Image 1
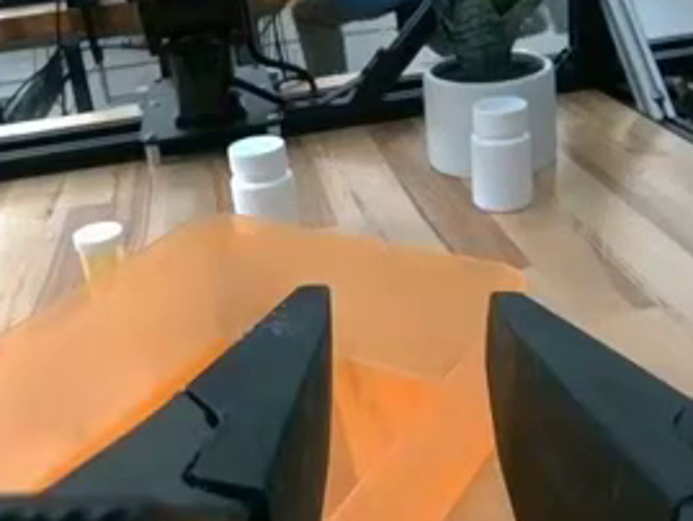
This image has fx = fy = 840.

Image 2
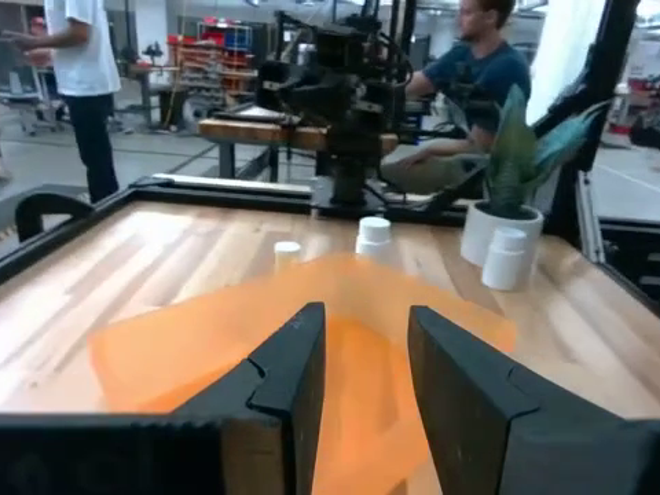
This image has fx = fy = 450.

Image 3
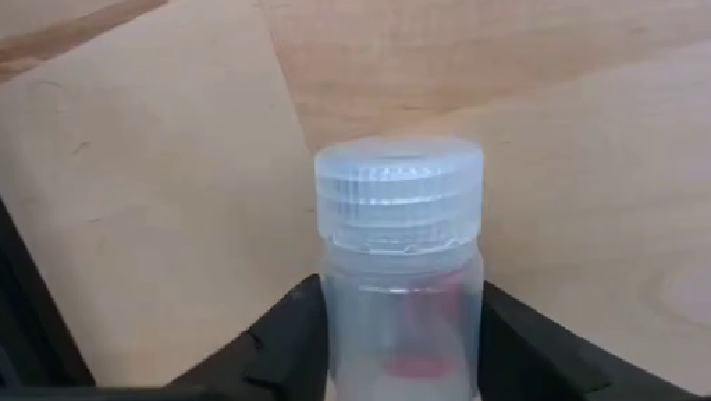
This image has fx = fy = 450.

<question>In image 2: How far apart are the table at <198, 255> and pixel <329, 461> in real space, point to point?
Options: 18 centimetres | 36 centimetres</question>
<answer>36 centimetres</answer>
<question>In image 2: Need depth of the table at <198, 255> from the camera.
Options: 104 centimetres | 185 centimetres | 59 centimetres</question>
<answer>59 centimetres</answer>
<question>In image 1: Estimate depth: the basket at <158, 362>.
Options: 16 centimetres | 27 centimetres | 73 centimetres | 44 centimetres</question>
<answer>44 centimetres</answer>
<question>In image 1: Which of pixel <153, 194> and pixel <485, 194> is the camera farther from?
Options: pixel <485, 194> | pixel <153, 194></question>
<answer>pixel <153, 194></answer>
